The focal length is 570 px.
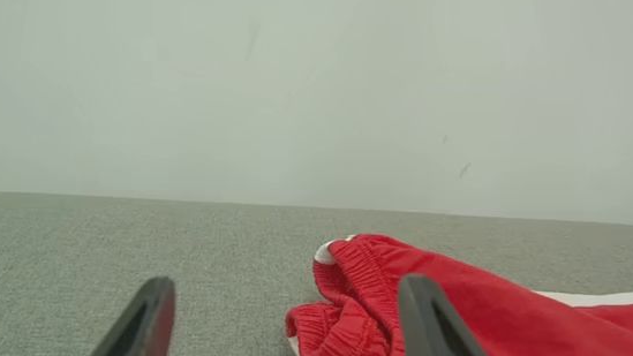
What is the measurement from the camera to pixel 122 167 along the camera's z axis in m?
0.60

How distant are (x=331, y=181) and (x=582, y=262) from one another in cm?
28.8

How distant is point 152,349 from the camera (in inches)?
3.41

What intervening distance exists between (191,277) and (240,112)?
301 mm

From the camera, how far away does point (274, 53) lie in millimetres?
589

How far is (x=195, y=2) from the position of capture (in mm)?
565

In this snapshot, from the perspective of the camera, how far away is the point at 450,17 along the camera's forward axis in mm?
603

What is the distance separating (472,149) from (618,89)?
17.2 centimetres

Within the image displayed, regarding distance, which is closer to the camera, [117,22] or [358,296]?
[358,296]

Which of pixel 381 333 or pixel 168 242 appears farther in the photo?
pixel 168 242

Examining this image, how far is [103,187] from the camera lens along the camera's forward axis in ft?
1.99

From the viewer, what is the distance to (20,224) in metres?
0.39

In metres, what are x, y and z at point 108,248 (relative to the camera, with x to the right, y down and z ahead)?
(-0.136, 0.046, 0.356)

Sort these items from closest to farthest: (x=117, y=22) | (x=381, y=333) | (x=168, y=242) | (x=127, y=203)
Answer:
(x=381, y=333), (x=168, y=242), (x=127, y=203), (x=117, y=22)

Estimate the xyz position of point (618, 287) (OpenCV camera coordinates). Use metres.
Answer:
(0.204, 0.074, 0.384)

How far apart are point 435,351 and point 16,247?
0.34 meters

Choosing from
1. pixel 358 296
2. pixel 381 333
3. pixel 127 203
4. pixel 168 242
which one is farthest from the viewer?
pixel 127 203

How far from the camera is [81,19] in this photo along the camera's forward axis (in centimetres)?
55.4

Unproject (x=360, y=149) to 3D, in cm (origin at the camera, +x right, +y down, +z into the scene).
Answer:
(4.7, -3.1, 63.2)

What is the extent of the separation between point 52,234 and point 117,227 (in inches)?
1.71

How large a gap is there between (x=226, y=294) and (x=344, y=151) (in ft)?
1.11

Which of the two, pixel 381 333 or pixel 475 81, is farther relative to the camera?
pixel 475 81

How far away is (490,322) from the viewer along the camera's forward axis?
257mm
